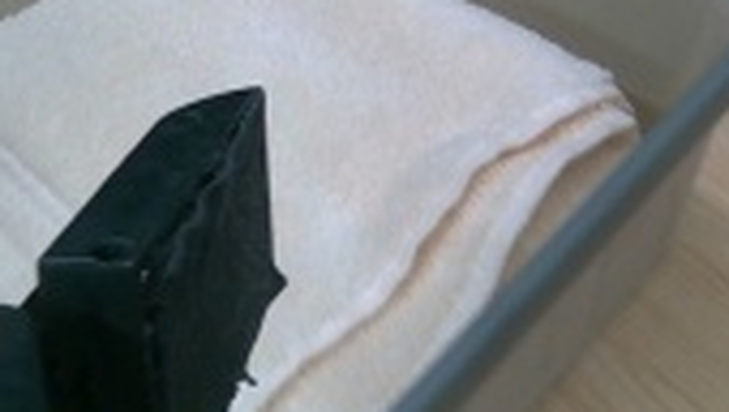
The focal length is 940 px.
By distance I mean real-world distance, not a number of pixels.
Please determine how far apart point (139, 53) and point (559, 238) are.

Approx. 14.0 centimetres.

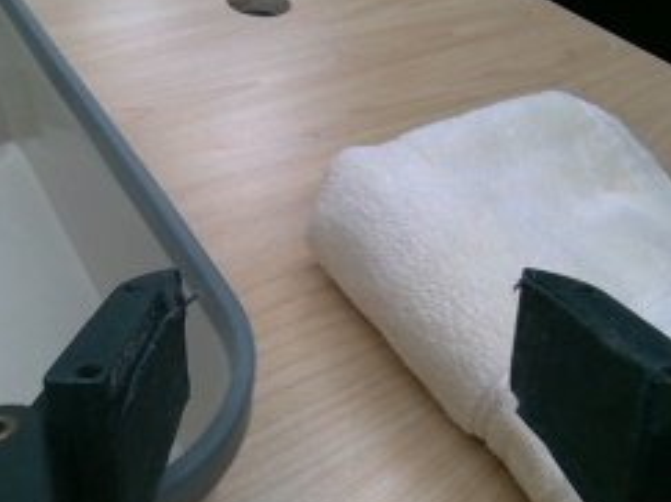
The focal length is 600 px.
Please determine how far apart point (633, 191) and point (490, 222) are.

Approx. 9.3 centimetres.

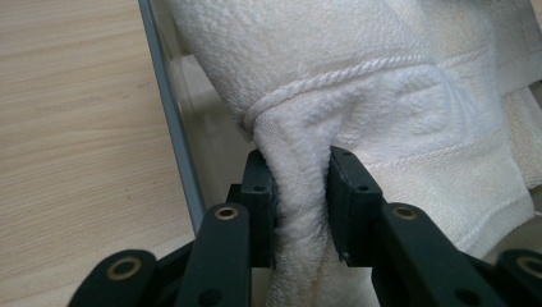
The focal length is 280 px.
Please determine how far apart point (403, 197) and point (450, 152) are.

Approx. 4.7 centimetres.

